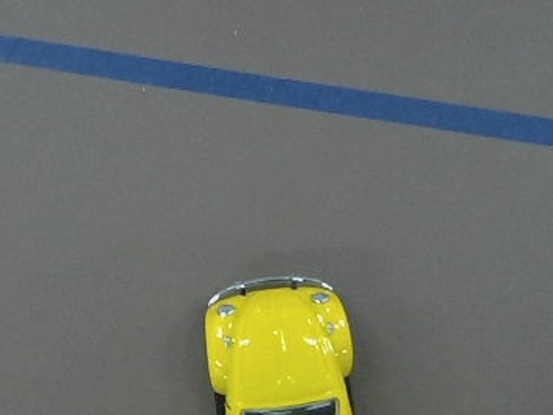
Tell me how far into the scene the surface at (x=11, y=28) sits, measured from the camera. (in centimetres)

25.7 cm.

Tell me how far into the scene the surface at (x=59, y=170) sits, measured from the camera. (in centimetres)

25.5 cm.

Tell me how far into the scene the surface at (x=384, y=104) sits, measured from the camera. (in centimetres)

27.0 cm.

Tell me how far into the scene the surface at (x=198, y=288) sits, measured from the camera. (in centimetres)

25.7 cm.

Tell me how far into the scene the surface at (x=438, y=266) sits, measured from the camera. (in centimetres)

26.7 cm.

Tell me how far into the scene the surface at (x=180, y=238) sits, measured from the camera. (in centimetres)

25.8 cm.

